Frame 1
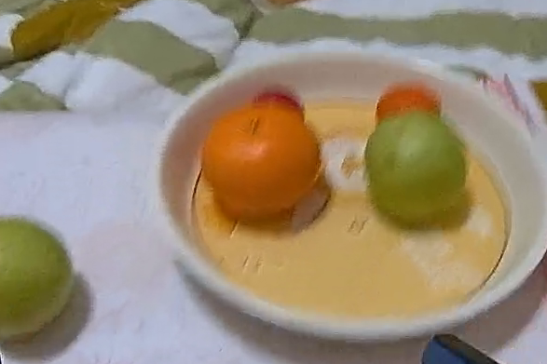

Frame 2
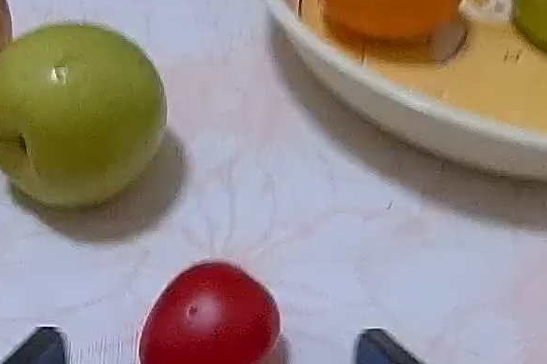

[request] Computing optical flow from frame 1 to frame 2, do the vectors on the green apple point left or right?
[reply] Left
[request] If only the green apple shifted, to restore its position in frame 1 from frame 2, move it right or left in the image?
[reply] Right
